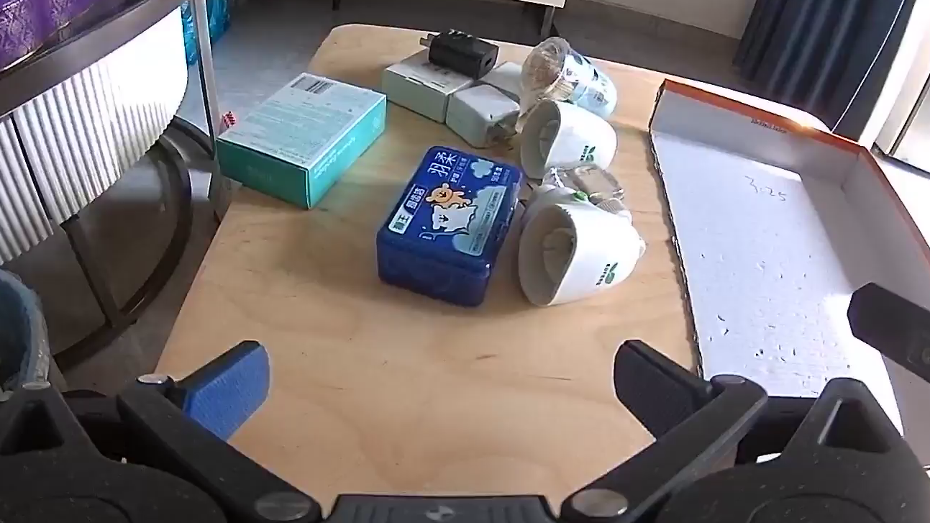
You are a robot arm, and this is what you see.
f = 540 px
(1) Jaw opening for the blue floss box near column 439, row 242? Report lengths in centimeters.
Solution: 5.7 cm
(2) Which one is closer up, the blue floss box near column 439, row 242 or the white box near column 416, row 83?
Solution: The blue floss box
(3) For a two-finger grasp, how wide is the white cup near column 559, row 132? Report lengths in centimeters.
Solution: 4.1 cm
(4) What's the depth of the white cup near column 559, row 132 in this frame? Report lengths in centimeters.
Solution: 32.5 cm
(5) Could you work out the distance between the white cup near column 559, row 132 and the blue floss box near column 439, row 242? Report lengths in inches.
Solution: 4.7 in
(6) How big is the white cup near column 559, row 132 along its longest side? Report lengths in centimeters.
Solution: 6.4 cm
